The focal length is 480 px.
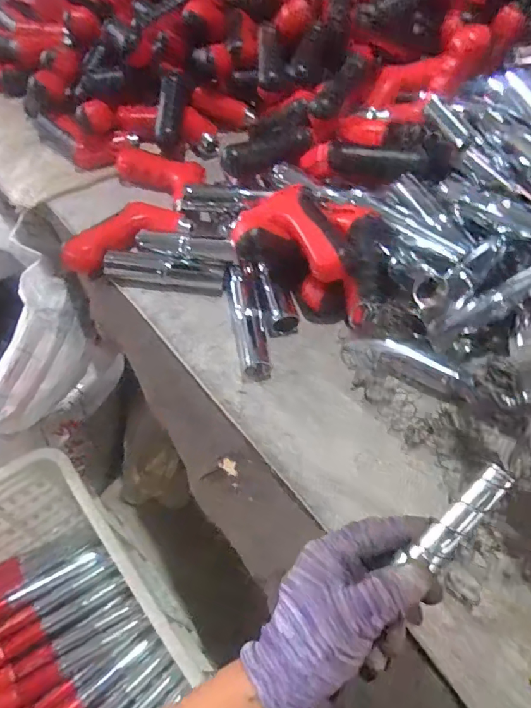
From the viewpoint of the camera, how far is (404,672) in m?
0.31

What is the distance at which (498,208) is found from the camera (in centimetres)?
44.2

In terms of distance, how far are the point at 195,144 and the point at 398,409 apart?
428 mm

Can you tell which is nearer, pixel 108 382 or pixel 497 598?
pixel 497 598

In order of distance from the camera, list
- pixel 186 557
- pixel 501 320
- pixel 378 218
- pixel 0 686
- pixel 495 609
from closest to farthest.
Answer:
pixel 495 609 → pixel 501 320 → pixel 378 218 → pixel 0 686 → pixel 186 557

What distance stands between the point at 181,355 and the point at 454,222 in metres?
0.29

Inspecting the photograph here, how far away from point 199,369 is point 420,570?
0.26m

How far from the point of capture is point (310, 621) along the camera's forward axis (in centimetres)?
26.7

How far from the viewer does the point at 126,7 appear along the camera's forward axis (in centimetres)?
71.1

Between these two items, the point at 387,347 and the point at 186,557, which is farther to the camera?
the point at 186,557

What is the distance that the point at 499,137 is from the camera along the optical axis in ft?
1.48

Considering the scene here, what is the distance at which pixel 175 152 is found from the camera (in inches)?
23.70

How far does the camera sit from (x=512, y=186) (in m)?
0.44

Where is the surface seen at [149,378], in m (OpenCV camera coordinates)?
(-0.110, 0.024, 0.450)

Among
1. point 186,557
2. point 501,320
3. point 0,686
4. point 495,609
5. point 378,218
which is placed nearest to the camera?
point 495,609

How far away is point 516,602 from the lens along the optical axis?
335 millimetres

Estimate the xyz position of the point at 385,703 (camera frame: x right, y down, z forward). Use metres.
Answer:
(0.078, 0.227, 0.308)

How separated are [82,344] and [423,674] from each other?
58.5 centimetres

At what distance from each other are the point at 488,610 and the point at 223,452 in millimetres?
224

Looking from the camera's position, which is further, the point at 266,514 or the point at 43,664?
the point at 43,664

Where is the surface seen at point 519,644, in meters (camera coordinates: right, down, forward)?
(0.171, 0.196, 0.320)

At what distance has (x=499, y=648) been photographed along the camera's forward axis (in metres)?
0.32

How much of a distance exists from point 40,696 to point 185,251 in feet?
2.29
